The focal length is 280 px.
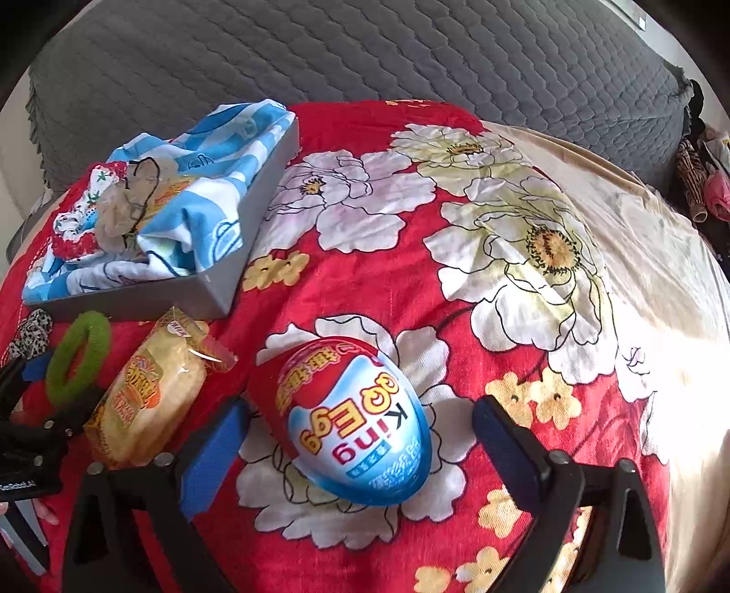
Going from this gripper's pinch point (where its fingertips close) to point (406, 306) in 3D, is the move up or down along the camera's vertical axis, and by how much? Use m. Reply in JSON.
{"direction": "up", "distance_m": 0.042}

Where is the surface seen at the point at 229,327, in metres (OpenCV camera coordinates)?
(-0.070, 0.004, 0.136)

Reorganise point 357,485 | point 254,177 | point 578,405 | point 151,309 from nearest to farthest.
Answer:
point 357,485, point 578,405, point 151,309, point 254,177

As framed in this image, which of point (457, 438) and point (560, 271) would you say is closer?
point (457, 438)

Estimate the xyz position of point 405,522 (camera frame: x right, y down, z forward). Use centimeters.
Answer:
(1.6, 7.7, 8.4)

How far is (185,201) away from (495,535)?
0.190m

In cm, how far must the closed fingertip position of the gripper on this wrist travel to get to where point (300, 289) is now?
6.1

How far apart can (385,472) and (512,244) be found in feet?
0.495

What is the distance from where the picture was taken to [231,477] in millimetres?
98

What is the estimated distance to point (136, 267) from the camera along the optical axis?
0.102 m

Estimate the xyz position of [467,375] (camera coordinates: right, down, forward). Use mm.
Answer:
(46, 25, 115)

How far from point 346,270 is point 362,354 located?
0.066 metres

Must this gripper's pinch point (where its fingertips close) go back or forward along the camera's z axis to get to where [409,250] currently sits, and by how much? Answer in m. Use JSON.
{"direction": "forward", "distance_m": 0.027}

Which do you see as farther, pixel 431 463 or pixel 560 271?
pixel 560 271

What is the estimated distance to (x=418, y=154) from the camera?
0.733 feet

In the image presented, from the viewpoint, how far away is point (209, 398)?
0.113 meters

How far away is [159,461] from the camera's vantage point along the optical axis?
0.200ft

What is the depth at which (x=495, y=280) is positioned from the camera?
0.142 metres

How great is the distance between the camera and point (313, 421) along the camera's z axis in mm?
78

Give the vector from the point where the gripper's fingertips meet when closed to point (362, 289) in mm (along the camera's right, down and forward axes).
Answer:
(-1, -51, 12)

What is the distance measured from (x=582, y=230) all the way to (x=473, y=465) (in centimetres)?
18.2

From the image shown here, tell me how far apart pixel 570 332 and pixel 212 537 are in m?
0.199

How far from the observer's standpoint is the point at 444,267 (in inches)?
5.87

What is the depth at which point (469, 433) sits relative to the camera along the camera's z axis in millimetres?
102

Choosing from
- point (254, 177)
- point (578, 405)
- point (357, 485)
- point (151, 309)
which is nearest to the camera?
point (357, 485)

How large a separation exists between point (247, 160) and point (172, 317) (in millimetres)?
107
